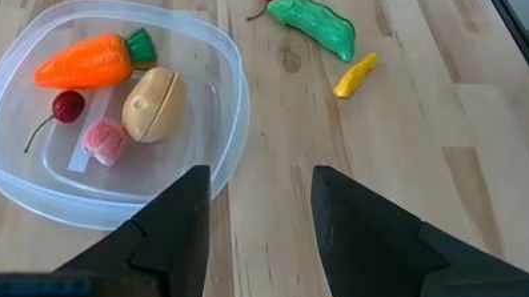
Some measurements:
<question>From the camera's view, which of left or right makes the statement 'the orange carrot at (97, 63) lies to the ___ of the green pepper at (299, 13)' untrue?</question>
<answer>Right</answer>
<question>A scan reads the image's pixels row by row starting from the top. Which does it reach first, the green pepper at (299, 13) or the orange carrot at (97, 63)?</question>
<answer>The green pepper</answer>
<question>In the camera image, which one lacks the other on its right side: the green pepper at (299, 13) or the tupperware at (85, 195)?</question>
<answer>The green pepper</answer>
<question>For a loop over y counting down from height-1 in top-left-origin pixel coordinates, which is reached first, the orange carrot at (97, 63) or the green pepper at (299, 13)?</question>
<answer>The orange carrot</answer>
